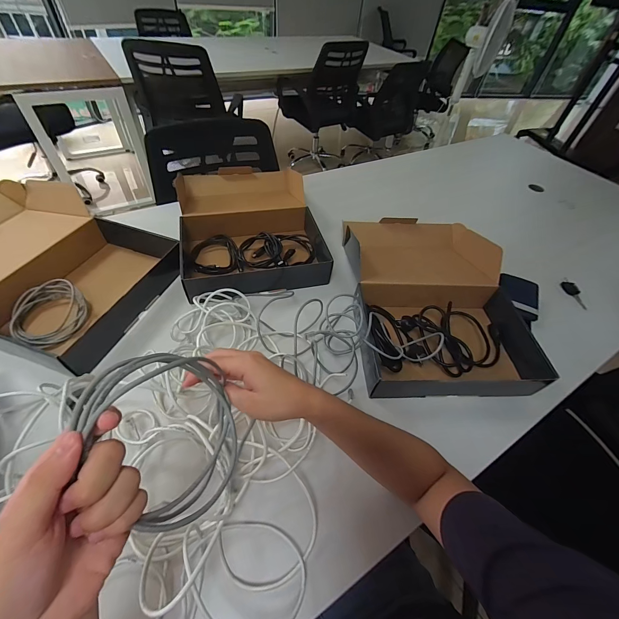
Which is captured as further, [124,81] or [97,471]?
[124,81]

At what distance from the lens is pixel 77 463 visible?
0.19 meters

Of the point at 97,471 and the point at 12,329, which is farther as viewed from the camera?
the point at 12,329

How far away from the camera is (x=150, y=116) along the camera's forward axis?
1691mm

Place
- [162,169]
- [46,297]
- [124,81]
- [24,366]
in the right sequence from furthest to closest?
[124,81] > [162,169] > [46,297] > [24,366]

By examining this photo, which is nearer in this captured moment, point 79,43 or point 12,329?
point 12,329

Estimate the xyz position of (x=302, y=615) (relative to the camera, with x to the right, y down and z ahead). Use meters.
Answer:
(-0.008, 0.386, 0.375)

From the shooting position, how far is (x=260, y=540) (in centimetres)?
41.5

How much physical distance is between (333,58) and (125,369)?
2418mm

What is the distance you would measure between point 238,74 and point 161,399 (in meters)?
2.50

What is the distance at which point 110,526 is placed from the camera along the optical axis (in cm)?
19.5

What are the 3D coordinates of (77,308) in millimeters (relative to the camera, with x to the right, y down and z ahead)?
(-474, -3, 606)

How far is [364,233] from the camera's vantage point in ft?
2.79

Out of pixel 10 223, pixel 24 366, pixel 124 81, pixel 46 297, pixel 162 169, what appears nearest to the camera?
pixel 24 366

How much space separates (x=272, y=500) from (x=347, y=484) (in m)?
0.12

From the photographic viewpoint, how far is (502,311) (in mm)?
673

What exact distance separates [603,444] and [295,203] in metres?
1.07

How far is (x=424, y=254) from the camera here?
0.86 meters

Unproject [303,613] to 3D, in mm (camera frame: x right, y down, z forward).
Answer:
(-7, 385, 375)

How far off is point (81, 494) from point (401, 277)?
2.619 ft

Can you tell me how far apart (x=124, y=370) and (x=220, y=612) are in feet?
1.19

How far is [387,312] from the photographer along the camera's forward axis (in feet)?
2.23

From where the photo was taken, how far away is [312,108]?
2.13 metres
